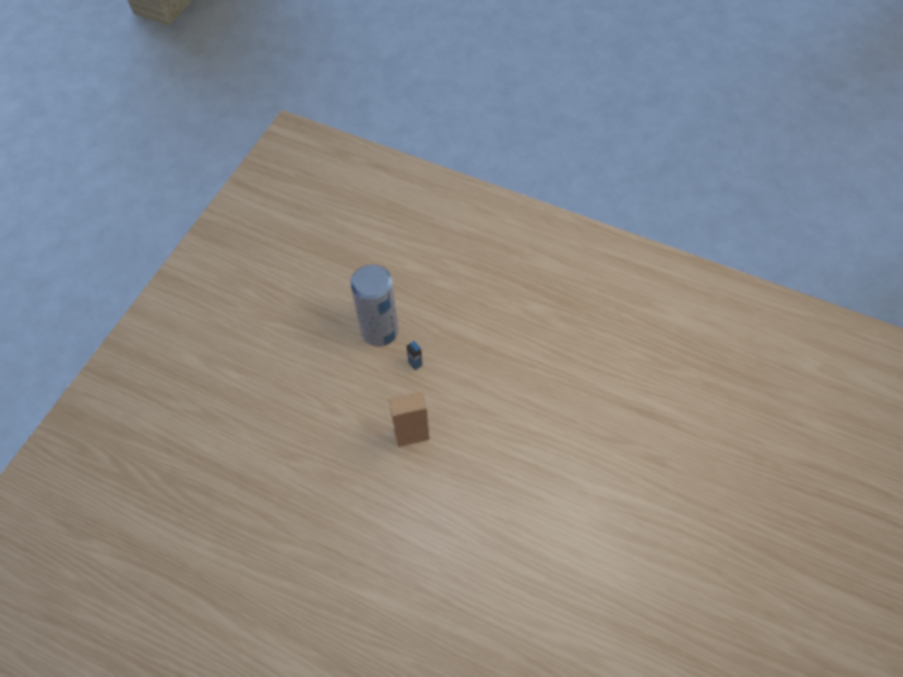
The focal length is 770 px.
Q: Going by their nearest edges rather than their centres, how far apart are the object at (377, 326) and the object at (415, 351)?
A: 0.038 meters
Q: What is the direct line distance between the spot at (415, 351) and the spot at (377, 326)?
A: 0.062 meters
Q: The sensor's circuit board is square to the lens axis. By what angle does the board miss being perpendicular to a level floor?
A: 61 deg
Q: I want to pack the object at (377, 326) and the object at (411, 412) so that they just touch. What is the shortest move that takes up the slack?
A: 0.126 meters
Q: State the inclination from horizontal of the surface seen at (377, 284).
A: 1 deg
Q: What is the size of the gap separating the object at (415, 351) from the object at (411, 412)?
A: 0.080 meters
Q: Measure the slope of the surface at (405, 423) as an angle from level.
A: 90 deg
